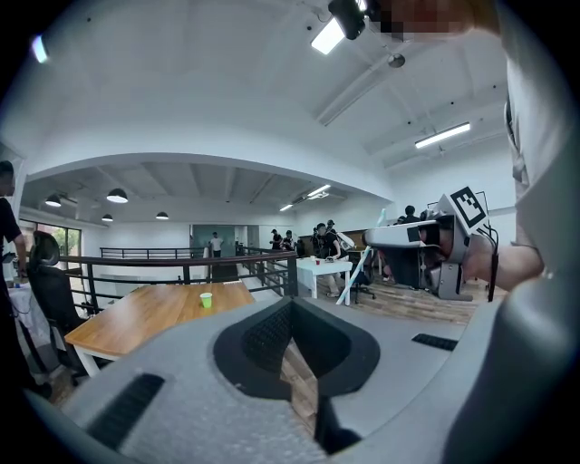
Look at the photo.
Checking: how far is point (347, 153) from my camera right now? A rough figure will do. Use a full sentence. Judging by eye, point (347, 153) is 2.7 m from the camera.
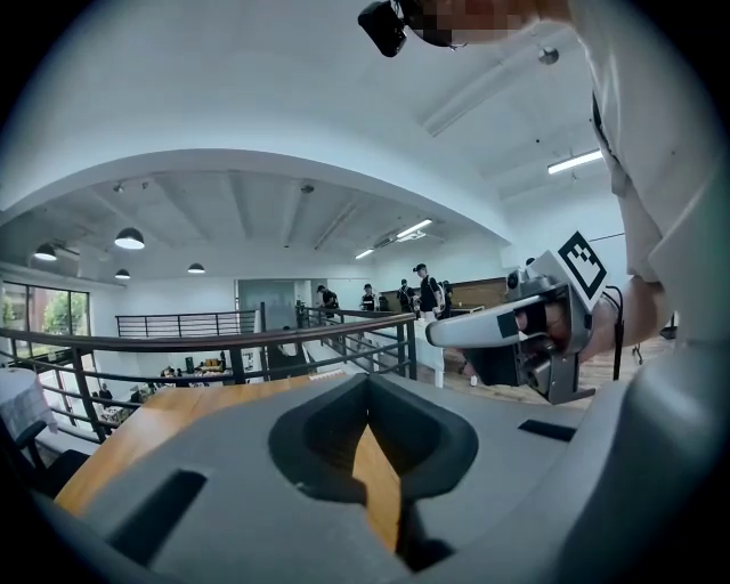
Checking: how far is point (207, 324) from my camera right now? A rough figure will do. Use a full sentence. Judging by eye, point (207, 324) is 4.9 m from the camera.
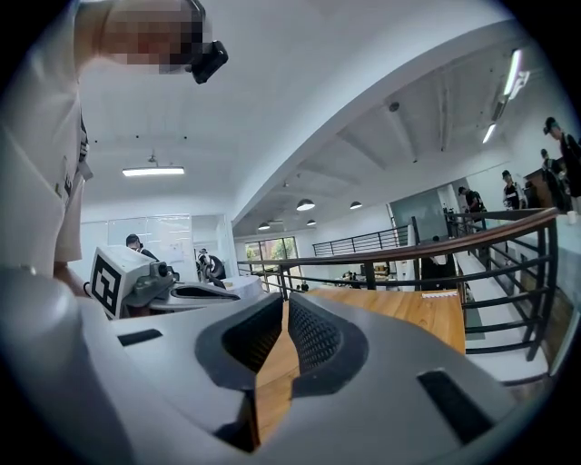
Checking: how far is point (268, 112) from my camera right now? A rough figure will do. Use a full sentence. Judging by eye, point (268, 112) is 1.9 m from the camera.
